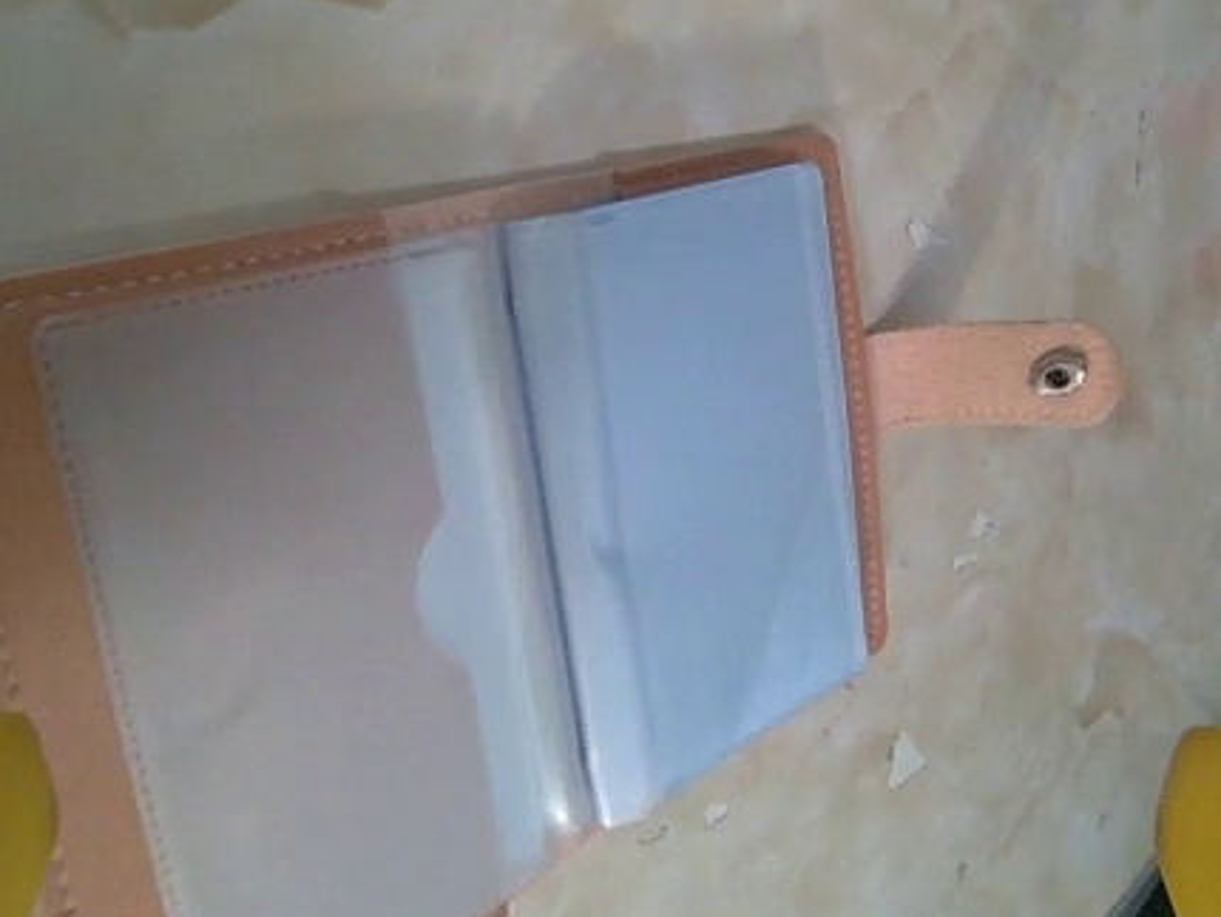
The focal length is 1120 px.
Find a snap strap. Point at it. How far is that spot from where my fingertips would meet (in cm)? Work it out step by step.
Where the fingertips would meet: pixel (604, 777), depth ≈ 9.4 cm
Snap strap: pixel (998, 376), depth ≈ 22.4 cm
Forward = object depth - fingertip depth = 22.4 - 9.4 = 13.0 cm
Right of the fingertips ≈ 8.0 cm
Down from the fingertips ≈ -3.3 cm
Distance = sqrt(forward^2 + right^2 + down^2) = sqrt(13.0^2 + 8.0^2 + (-3.3)^2) = 15.6 cm
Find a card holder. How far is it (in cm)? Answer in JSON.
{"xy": [418, 589], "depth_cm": 14.5}
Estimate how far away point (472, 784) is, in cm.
15.3
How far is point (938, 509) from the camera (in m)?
0.249
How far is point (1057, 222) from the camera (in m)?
0.280
